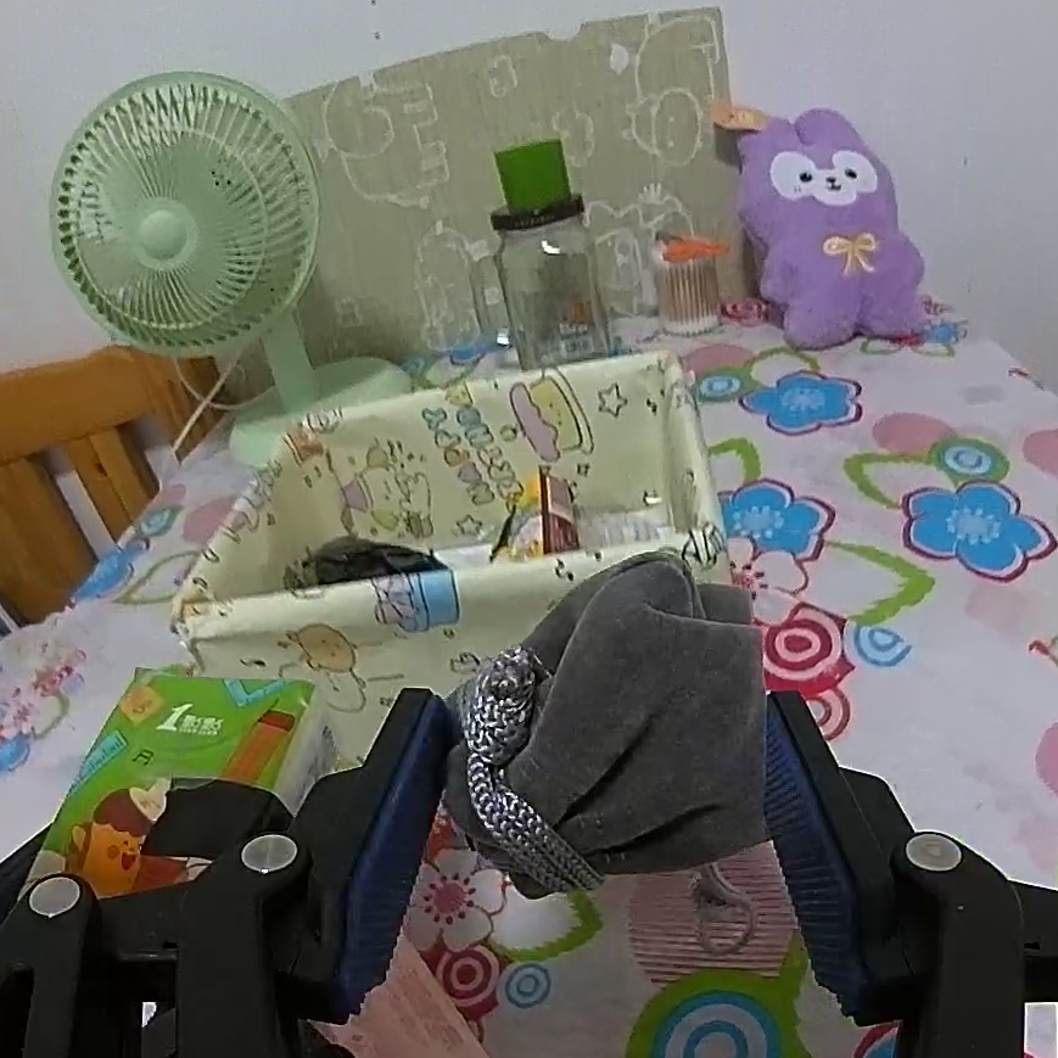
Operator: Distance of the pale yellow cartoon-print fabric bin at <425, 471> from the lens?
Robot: It's roughly 0.370 metres from the lens.
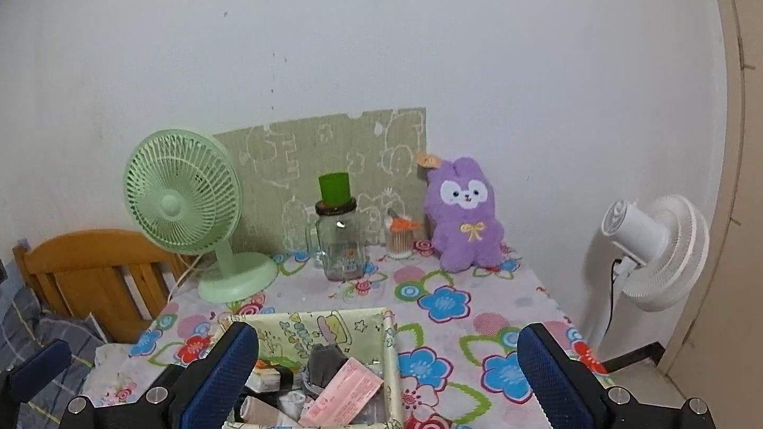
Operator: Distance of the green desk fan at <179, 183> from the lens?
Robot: It's roughly 0.405 metres from the lens.
